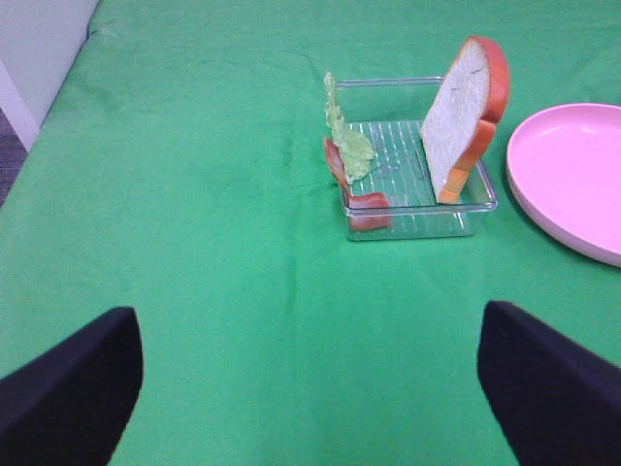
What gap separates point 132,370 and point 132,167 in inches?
16.81

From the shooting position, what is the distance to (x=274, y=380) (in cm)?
36.1

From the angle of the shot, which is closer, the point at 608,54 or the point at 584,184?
the point at 584,184

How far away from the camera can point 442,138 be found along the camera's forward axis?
469 mm

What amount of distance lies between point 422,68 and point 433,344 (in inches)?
15.18

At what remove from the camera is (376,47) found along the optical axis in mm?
660

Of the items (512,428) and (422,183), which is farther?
(422,183)

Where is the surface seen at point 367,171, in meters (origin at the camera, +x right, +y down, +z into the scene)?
(0.061, -0.042, 0.498)

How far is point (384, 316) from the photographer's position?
0.395 m

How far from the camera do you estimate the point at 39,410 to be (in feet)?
0.254

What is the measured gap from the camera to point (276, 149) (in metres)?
0.526

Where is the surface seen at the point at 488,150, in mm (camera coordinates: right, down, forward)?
(195, -66, 522)

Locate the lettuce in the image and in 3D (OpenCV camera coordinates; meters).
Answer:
(348, 146), at (0.043, -0.070, 0.510)

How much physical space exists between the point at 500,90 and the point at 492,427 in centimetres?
25.4

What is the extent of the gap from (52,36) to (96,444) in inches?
24.61

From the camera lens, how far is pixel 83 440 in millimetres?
93

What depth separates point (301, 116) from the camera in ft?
1.848

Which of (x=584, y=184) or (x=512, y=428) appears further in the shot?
(x=584, y=184)
